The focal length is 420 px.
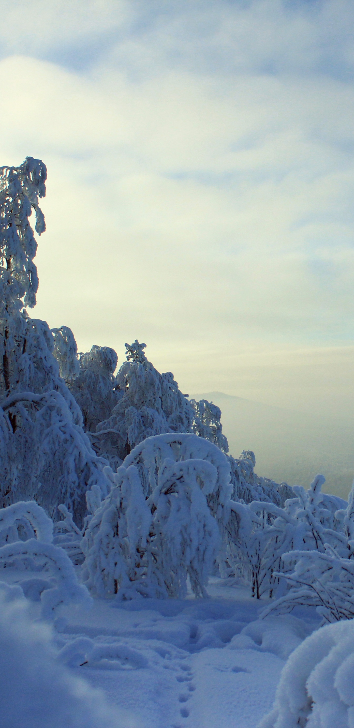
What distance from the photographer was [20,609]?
1.12 meters

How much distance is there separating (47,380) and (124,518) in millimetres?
4091

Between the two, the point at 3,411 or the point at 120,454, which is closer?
the point at 3,411

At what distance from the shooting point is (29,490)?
7.04 meters

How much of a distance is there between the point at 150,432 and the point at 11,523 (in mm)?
9542

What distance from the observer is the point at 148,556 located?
4.00 metres

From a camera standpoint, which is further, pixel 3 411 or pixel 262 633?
pixel 3 411

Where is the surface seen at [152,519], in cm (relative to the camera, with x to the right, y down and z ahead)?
(-24, 147, 404)

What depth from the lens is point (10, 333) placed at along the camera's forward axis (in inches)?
291

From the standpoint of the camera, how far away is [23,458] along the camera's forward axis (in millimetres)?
6965

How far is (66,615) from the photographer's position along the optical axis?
3006mm

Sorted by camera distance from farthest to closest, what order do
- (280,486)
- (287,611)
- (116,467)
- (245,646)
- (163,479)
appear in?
(280,486) → (116,467) → (163,479) → (287,611) → (245,646)

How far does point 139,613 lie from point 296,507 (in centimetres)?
235

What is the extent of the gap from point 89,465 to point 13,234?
412cm

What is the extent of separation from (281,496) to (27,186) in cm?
1347

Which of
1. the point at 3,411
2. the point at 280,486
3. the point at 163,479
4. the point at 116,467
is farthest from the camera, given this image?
the point at 280,486

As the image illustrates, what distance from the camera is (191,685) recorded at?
210 centimetres

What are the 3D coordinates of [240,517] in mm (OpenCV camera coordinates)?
(614, 1497, 4137)

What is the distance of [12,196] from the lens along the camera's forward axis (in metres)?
7.36

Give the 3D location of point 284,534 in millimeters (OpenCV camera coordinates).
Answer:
(1041, 1646, 4113)

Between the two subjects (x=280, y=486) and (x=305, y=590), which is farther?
(x=280, y=486)

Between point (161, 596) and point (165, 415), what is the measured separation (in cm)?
927

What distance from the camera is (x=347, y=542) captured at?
12.7 ft
